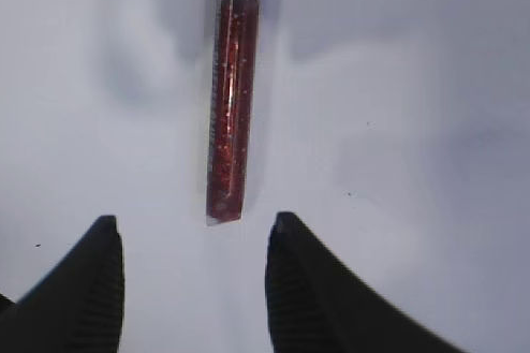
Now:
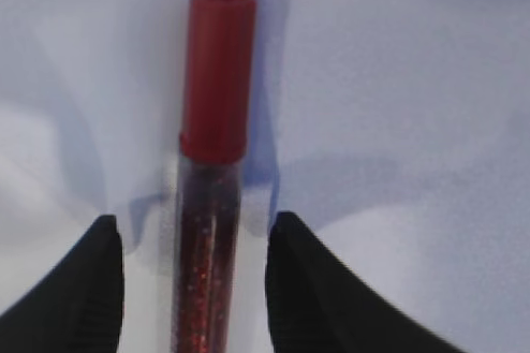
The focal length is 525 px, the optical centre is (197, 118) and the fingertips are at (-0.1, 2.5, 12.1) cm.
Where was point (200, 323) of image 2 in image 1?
[230, 96]
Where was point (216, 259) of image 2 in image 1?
[243, 40]
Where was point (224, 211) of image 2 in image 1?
[248, 1]
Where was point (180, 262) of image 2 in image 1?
[217, 46]
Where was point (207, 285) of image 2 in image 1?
[237, 62]
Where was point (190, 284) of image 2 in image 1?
[224, 62]
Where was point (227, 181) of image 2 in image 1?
out of view
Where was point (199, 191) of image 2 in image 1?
out of view
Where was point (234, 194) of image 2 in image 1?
out of view
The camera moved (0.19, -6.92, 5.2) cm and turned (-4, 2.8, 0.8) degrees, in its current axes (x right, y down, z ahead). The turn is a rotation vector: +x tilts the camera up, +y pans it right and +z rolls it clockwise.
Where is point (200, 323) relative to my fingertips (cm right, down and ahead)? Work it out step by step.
Same point in image 1: (230, 96)
Lens distortion: small
Corrected for the turn = (230, 96) rotated by (4, -2.8, -0.8) degrees = (204, 59)
Disparity in y = 59 - 323 = -264 px
Pixels from centre = 59 - 118 = -59 px
Depth = (focal length × move down - pixels from centre × move ahead) / disparity = (525 × (-6.92) - (-59) × 5.2) / (-264) = (-3633 - (-306.8)) / (-264) = -3326.2 / (-264) = 12.6 cm
Right of the camera = (x - centre x) × depth / focal length = (200 - 197) × 12.6 / 525 = 0.1 cm
Down from the camera = (y - centre y) × depth / focal length = (323 - 118) × 12.6 / 525 = 4.9 cm
Offset = (right, down, depth) - fingertips = (0.1, 4.9, 12.6) - (-0.1, 2.5, 12.1) = (0.2, 2.4, 0.5) cm
Between the fingers? no
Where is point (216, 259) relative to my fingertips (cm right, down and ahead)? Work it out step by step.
Same point in image 1: (243, 40)
Lens distortion: small
Corrected for the turn = (243, 40) rotated by (4, -2.8, -0.8) degrees = (216, 2)
Disparity in y = 2 - 259 = -257 px
Pixels from centre = 2 - 118 = -116 px
Depth = (focal length × move down - pixels from centre × move ahead) / disparity = (525 × (-6.92) - (-116) × 5.2) / (-257) = (-3633 - (-603.2)) / (-257) = -3029.8 / (-257) = 11.8 cm
Right of the camera = (x - centre x) × depth / focal length = (216 - 197) × 11.8 / 525 = 0.4 cm
Down from the camera = (y - centre y) × depth / focal length = (259 - 118) × 11.8 / 525 = 3.2 cm
Offset = (right, down, depth) - fingertips = (0.4, 3.2, 11.8) - (-0.1, 2.5, 12.1) = (0.5, 0.7, -0.3) cm
Between the fingers? yes
